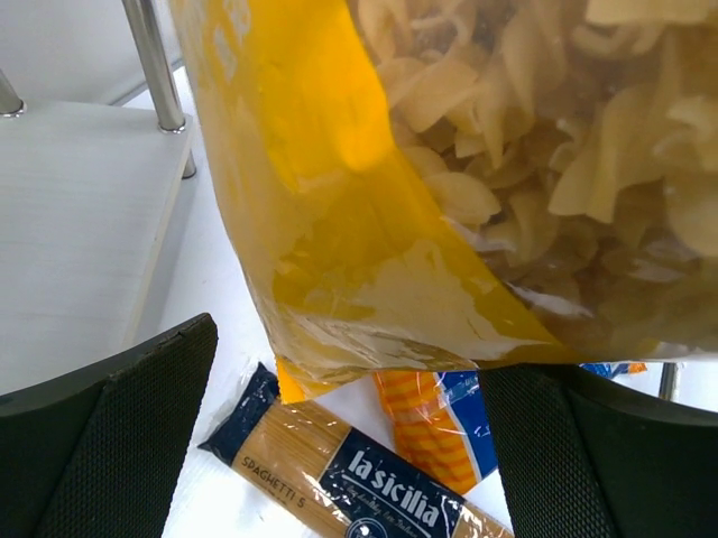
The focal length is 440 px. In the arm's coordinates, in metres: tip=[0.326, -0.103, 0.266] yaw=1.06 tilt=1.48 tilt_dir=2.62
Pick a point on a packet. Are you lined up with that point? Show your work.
Packet: at (344, 484)
Going straight down, the gripper lands at: (324, 460)
Error right in the image ~ 0.017 m
Error up in the image ~ -0.017 m
Image right, in the arm's axes = (cos(yaw), sin(yaw)) = (cos(1.06), sin(1.06)) = (0.489, 0.872)
Image up, in the arm's axes = (-sin(yaw), cos(yaw)) = (-0.872, 0.489)
Move = error right * image right + error up * image up = 0.017 * (0.489, 0.872) + (-0.017) * (-0.872, 0.489) = (0.023, 0.007) m
New position = tip + move = (0.326, -0.103) + (0.023, 0.007) = (0.349, -0.096) m
Length of the move = sqrt(0.023**2 + 0.007**2) = 0.024 m
Lined up (within 0.02 m)? 0.024 >= 0.02, so no
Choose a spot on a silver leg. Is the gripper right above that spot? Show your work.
Silver leg: at (143, 19)
Going straight down, the gripper lands at: (324, 460)
Error right in the image ~ -0.168 m
Error up in the image ~ 0.297 m
Image right, in the arm's axes = (cos(yaw), sin(yaw)) = (cos(1.06), sin(1.06)) = (0.489, 0.872)
Image up, in the arm's axes = (-sin(yaw), cos(yaw)) = (-0.872, 0.489)
Move = error right * image right + error up * image up = -0.168 * (0.489, 0.872) + 0.297 * (-0.872, 0.489) = (-0.341, -0.001) m
New position = tip + move = (0.326, -0.103) + (-0.341, -0.001) = (-0.015, -0.104) m
Length of the move = sqrt((-0.341)**2 + (-0.001)**2) = 0.341 m
Lined up (within 0.02 m)? 0.341 >= 0.02, so no
